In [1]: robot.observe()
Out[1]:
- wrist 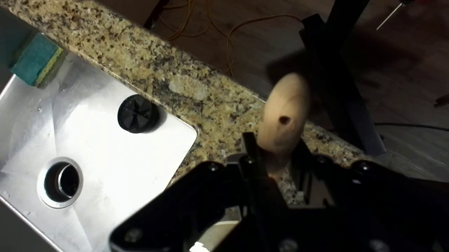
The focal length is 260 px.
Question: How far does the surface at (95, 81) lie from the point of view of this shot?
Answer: About 592mm

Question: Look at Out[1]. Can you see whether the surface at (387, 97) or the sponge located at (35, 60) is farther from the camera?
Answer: The surface at (387, 97)

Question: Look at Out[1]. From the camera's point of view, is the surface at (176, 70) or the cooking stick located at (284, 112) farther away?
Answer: The surface at (176, 70)

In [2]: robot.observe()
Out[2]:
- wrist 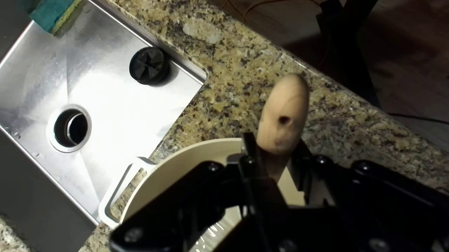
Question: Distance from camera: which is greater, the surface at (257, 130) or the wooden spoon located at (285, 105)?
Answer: The surface at (257, 130)

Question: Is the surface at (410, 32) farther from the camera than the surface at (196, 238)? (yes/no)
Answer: Yes

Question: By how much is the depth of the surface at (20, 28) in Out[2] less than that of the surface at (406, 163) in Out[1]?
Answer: 461mm

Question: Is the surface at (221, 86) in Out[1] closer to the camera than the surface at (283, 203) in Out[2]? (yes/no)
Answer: No

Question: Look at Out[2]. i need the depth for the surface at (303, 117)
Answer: About 135mm

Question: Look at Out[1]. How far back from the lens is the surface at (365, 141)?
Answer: About 1035mm

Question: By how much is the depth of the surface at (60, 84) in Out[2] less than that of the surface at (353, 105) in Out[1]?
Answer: 441mm

